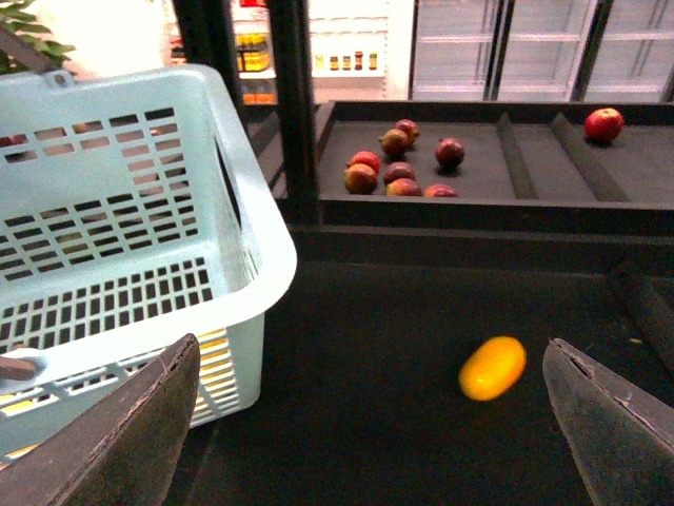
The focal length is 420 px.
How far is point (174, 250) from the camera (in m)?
0.48
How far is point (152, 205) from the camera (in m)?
0.44
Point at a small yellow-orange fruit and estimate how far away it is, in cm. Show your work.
Location: (493, 367)
Endpoints: (465, 396), (520, 342)
Span in pixels = √((520 - 465)² + (396 - 342)²) = 77 px
Physical span ≈ 10.7 cm
Depth = focal length · physical span / span in pixels = 420 · 10.7 / 77 = 58.4 cm
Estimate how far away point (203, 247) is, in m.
0.48
